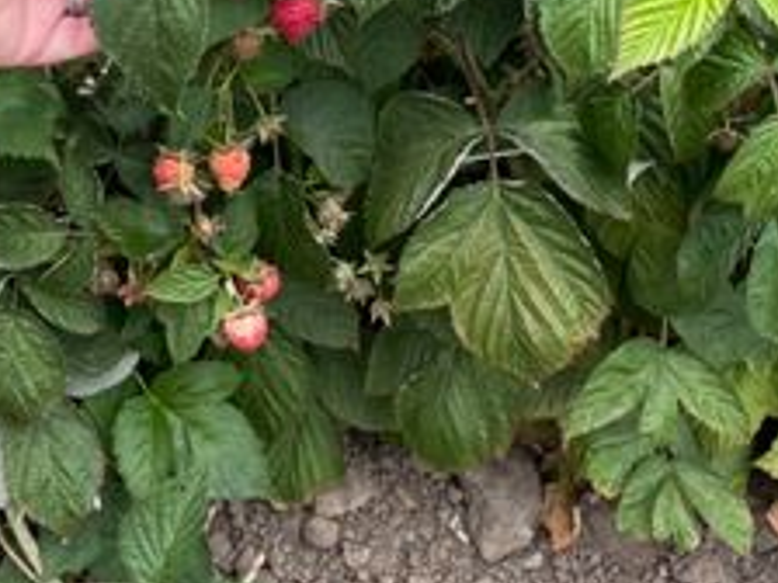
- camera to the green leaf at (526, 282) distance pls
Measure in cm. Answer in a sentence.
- The distance from the camera to the green leaf at (526, 282) is 99.6 cm.
